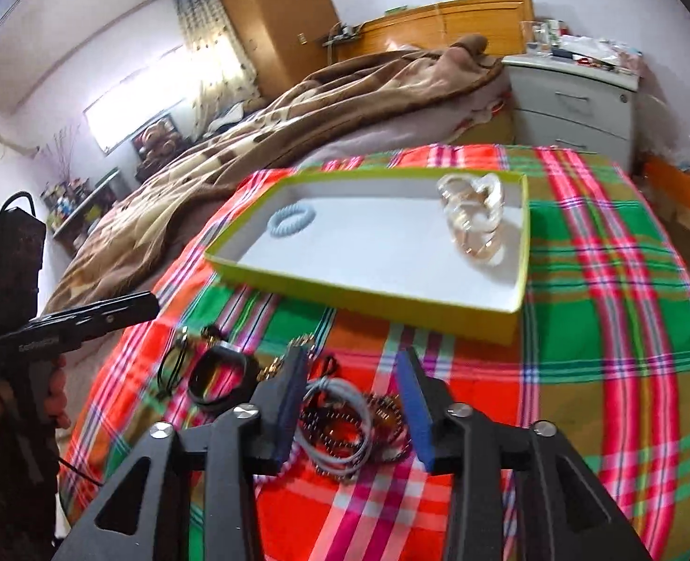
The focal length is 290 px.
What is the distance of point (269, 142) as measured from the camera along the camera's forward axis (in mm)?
567

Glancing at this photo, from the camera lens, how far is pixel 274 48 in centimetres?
144.4

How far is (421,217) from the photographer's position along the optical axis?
0.248m

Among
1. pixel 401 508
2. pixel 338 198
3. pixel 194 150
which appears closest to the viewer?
pixel 401 508

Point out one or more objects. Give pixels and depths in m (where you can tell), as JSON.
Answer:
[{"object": "pale blue coil hair tie", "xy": [290, 219]}, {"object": "black bangle", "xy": [221, 384]}, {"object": "shallow yellow-green box", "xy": [367, 292], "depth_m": 0.166}, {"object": "grey hair tie", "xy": [338, 419]}, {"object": "clear-and-gold chain bracelet", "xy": [475, 217]}]

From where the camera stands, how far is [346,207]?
0.978ft

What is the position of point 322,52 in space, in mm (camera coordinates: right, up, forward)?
(-167, 1602, 1563)

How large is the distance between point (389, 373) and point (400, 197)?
184 millimetres

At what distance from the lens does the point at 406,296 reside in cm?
15.2

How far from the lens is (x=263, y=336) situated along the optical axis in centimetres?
21.3

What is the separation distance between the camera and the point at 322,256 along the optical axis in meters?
0.252

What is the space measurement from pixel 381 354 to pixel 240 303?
14.2 cm

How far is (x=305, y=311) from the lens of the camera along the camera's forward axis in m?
0.217

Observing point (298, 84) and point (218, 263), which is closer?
point (218, 263)

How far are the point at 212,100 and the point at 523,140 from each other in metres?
2.399

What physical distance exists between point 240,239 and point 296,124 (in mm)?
405

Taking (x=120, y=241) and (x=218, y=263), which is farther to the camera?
(x=120, y=241)

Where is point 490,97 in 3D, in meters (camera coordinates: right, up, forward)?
(0.423, 0.540, 0.646)
